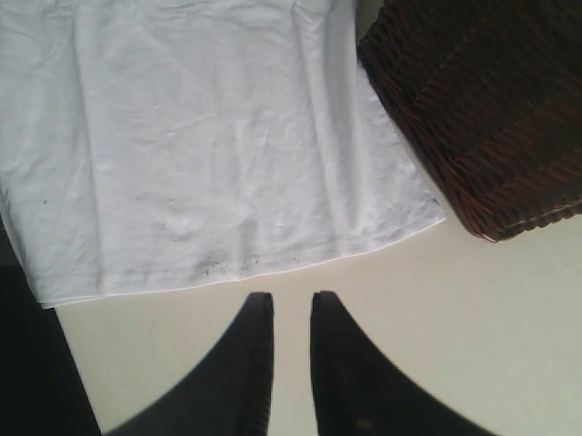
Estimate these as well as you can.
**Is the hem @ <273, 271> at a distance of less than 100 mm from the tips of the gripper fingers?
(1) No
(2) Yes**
(1) No

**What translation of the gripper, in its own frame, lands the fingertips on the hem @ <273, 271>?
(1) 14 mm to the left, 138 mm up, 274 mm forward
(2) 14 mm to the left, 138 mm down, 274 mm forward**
(2) 14 mm to the left, 138 mm down, 274 mm forward

